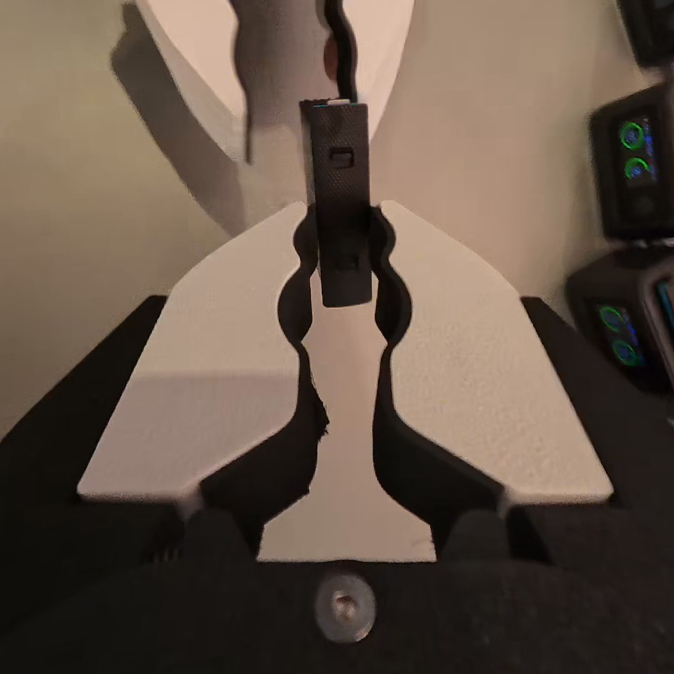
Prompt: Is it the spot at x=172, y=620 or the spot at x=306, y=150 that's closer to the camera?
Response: The spot at x=172, y=620.

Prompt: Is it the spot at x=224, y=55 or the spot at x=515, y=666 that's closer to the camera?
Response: The spot at x=515, y=666.

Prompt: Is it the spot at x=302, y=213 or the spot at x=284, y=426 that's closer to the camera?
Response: The spot at x=284, y=426.

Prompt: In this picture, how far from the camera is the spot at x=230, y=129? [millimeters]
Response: 146 mm.

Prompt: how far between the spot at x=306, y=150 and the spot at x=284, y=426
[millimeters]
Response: 86 mm.

